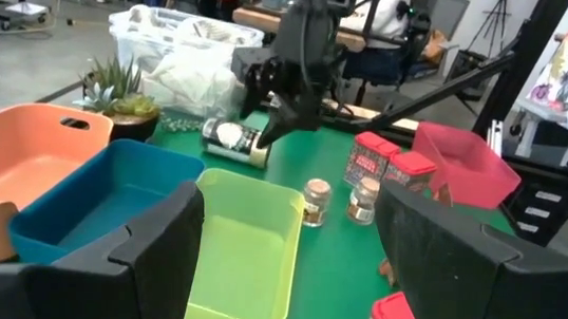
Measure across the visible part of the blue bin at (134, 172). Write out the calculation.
Actual size ≈ 19.0 cm
Edges: (14, 245), (170, 151)
Size in pixels = √((170 - 14)² + (245 - 151)²) = 182 px
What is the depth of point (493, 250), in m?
0.06
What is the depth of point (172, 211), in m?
0.08
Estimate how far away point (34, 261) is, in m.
0.30
